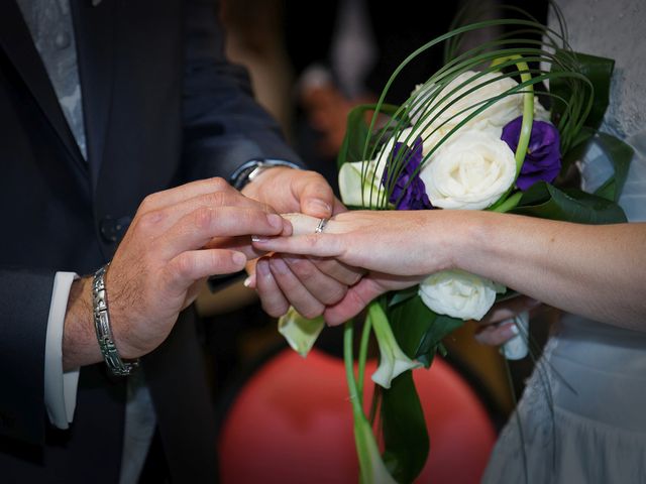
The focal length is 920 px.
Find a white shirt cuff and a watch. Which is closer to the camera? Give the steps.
White shirt cuff: pixel (52, 357), depth ≈ 59.7 cm
Watch: pixel (255, 170), depth ≈ 73.7 cm
Depths: 59.7 < 73.7
Closer: white shirt cuff
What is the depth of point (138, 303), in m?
0.58
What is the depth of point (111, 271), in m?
0.60
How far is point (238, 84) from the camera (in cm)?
82.3
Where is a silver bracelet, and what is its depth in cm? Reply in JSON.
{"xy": [106, 328], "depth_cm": 59.8}
